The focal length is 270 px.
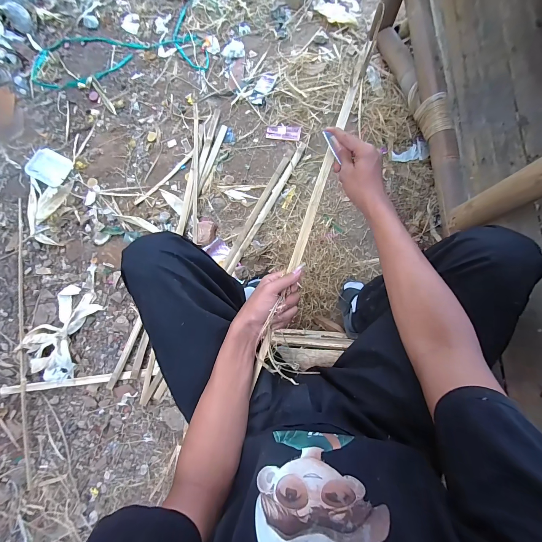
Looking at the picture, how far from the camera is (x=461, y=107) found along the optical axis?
657mm

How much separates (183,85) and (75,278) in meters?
0.83

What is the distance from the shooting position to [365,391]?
404 millimetres

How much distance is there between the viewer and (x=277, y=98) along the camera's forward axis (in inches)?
38.99

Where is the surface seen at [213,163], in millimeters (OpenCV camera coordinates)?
(-209, -388, 972)

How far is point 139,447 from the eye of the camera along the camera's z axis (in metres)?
0.86

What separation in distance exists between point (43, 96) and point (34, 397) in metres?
1.14

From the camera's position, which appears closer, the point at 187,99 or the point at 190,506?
the point at 190,506

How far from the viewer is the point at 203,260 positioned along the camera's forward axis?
0.42m

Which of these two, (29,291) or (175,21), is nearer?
(29,291)

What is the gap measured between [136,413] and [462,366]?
3.110 ft

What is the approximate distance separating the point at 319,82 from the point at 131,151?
2.424 ft

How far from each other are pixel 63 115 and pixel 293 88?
0.90 meters

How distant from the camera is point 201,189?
961mm

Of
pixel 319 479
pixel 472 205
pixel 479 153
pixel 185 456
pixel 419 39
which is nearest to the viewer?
pixel 319 479

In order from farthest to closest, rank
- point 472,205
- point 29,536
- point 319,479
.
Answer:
point 29,536
point 472,205
point 319,479

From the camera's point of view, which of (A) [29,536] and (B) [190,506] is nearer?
(B) [190,506]

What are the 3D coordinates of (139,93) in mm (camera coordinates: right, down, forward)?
(-507, -687, 1038)

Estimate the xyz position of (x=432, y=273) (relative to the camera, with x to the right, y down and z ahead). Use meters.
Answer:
(0.208, 0.003, 0.344)

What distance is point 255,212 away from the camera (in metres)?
0.93

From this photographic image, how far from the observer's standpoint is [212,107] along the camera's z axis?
3.299 feet

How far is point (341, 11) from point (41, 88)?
1.20 m

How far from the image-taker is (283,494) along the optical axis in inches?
10.57
